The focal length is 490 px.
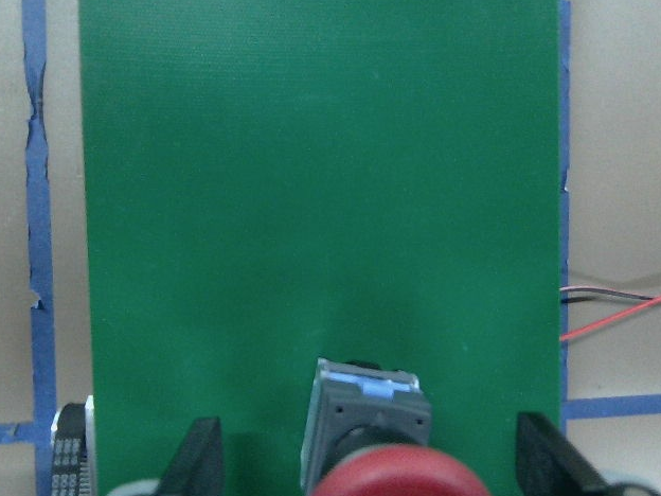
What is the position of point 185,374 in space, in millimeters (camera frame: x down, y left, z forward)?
(39, 45, 153)

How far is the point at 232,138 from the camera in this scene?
151 millimetres

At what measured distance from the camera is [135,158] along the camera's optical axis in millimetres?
148

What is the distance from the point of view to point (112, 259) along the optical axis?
0.489ft

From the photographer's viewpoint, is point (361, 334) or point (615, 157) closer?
point (361, 334)

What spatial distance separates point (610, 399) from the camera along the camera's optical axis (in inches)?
9.45

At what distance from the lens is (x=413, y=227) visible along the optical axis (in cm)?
15.6

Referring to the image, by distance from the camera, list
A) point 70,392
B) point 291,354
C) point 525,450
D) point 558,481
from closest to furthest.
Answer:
point 558,481 < point 525,450 < point 291,354 < point 70,392

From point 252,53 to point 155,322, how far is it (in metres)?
0.088

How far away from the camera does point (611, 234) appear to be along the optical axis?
23.7cm

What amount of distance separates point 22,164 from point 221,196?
0.403 feet

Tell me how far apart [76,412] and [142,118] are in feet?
0.378

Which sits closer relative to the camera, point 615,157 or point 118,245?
point 118,245

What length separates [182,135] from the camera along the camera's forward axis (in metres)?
0.149

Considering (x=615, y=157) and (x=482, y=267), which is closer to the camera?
(x=482, y=267)

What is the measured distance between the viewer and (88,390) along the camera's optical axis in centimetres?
22.2

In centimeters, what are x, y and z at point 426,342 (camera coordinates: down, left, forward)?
(3.0, -3.1, 15.8)

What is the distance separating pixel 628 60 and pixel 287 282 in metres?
0.202

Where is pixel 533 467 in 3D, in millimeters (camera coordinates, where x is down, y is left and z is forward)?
(54, -50, 121)

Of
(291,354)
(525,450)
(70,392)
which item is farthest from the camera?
(70,392)

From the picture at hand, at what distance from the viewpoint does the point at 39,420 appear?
22.1cm

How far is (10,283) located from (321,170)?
0.520 feet

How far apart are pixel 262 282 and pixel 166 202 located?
0.124 ft
